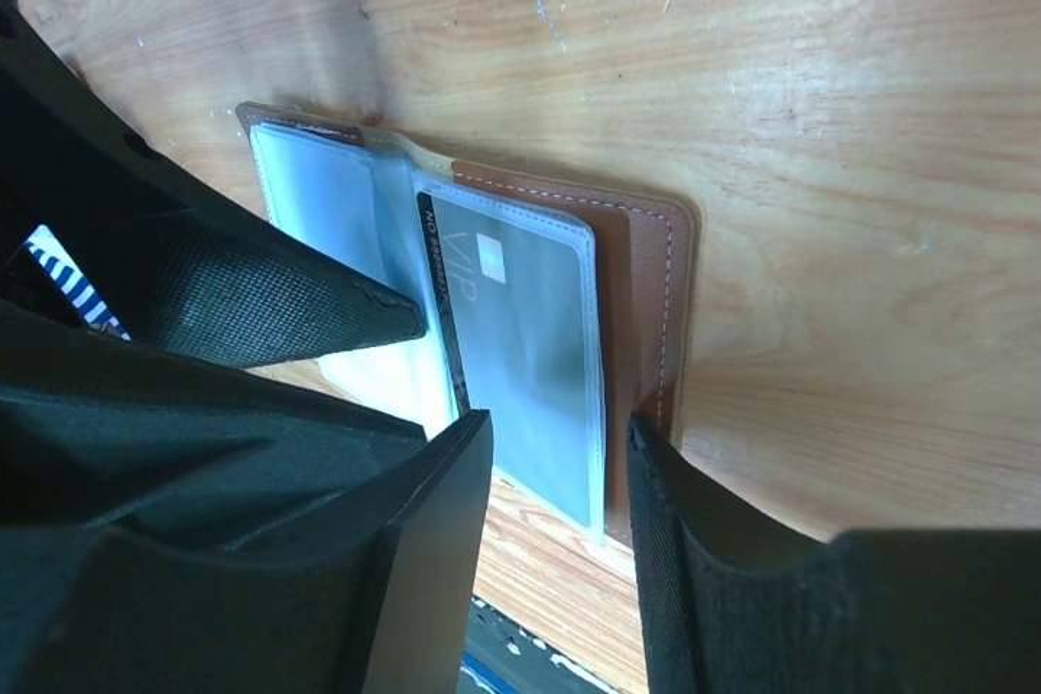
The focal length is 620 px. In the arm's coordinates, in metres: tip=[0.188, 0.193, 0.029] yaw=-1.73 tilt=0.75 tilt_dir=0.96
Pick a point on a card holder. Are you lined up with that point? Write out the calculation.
Card holder: at (645, 227)
Going straight down, the gripper lands at: (581, 404)
Gap right in the image ≈ 0.013 m
Gap up in the image ≈ 0.050 m
Image right, in the arm's axes = (cos(yaw), sin(yaw)) = (cos(-1.73), sin(-1.73)) = (-0.159, -0.987)
Image up, in the arm's axes = (-sin(yaw), cos(yaw)) = (0.987, -0.159)
Move = gap right × image right + gap up × image up = 0.013 × (-0.159, -0.987) + 0.050 × (0.987, -0.159) = (0.047, -0.021) m
New position = tip + move = (0.188, 0.193) + (0.047, -0.021) = (0.235, 0.172) m
Distance to move = √(0.047² + (-0.021)²) = 0.051 m
Lined up (within 0.02 m)? 0.051 ≥ 0.02, so no
